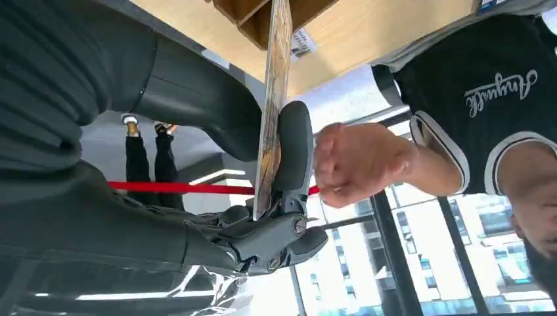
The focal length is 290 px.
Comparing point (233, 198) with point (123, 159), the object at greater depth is point (233, 198).
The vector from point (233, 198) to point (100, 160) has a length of 5.2 ft.
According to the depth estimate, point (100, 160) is 9.8 ft from the camera.
